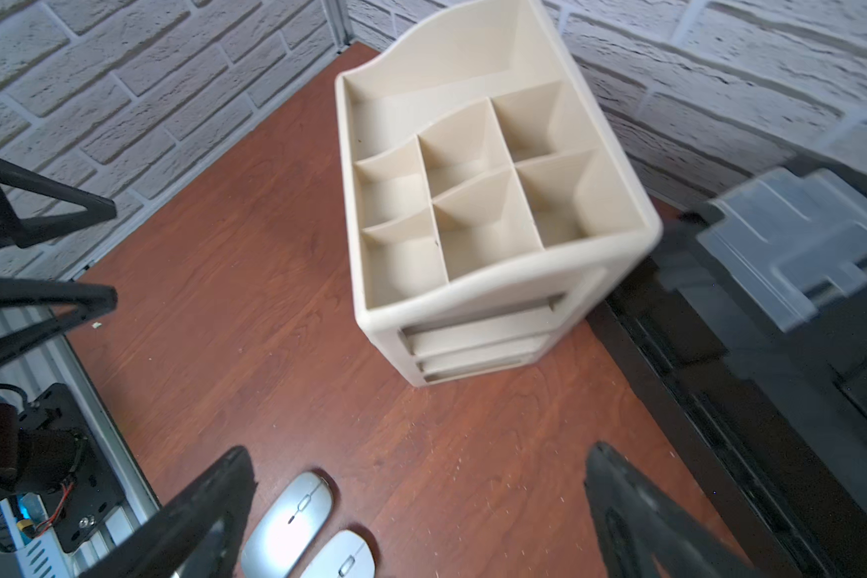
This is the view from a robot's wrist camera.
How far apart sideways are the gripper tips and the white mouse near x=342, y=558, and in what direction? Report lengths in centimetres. left 8.7 centimetres
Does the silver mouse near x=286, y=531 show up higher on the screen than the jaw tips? no
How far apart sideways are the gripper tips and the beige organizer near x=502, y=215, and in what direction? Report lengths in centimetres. right 5.2 centimetres
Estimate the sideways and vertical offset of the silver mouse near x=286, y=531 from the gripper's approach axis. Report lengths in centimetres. left 15.3 centimetres and down 30.6 centimetres
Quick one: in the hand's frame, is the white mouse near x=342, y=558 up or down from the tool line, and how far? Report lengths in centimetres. down 30.8 centimetres
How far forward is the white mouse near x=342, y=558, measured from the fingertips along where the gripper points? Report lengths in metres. 0.124 metres
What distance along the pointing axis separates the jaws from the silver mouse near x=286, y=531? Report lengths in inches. 5.8 inches
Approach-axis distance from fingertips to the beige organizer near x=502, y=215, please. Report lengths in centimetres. 16.6 centimetres
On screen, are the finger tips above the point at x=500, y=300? no
